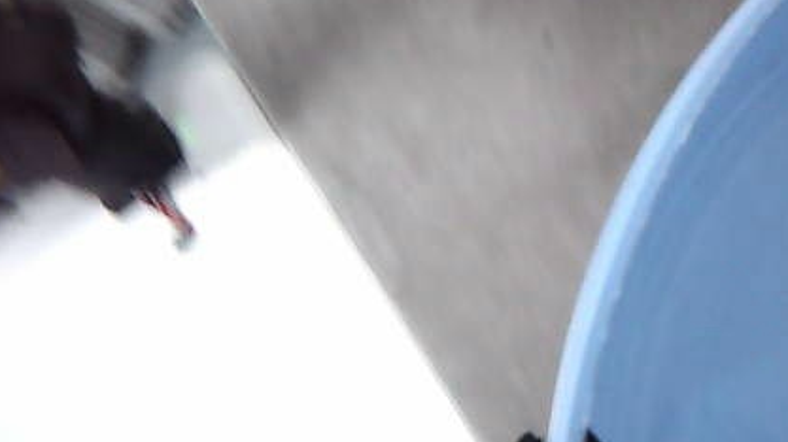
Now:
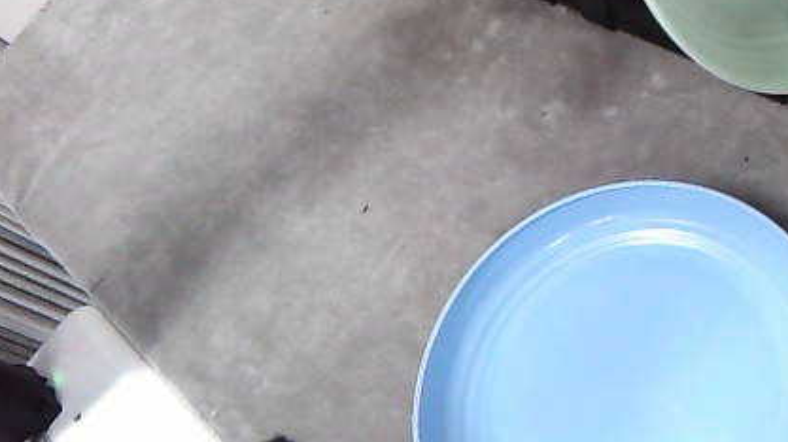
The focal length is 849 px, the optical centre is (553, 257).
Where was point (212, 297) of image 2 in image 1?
[362, 92]
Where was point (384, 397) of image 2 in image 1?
[539, 259]
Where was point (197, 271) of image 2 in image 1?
[348, 57]
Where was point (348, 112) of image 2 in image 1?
out of view
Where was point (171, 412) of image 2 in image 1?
[306, 206]
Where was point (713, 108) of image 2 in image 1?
out of view
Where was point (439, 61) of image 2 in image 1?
out of view
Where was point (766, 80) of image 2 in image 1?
out of view
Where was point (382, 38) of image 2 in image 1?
out of view
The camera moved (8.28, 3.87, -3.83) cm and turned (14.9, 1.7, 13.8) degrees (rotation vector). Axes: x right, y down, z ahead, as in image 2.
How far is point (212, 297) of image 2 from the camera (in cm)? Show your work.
In image 1: (362, 92)
Lens distortion: small
Without the rotation = (362, 92) rotated by (-14.9, -1.7, -13.8) degrees = (330, 366)
Shift in x = 330 − 212 = 118 px
Pixels from centre = 330 − 553 = -223 px
Depth = (focal length × move right − pixels from centre × move ahead) / shift = (849 × 8.28 − (-223) × (-3.83)) / 118 = (7029.72 − 854.09) / 118 = 6175.63 / 118 = 52.3 cm
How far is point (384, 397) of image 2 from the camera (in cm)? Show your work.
In image 1: (539, 259)
Lens distortion: small
Without the rotation = (539, 259) rotated by (-14.9, -1.7, -13.8) degrees = (541, 490)
Shift in x = 541 − 384 = 157 px
Pixels from centre = 541 − 553 = -12 px
Depth = (focal length × move right − pixels from centre × move ahead) / shift = (849 × 8.28 − (-12) × (-3.83)) / 157 = (7029.72 − 45.96) / 157 = 6983.76 / 157 = 44.5 cm
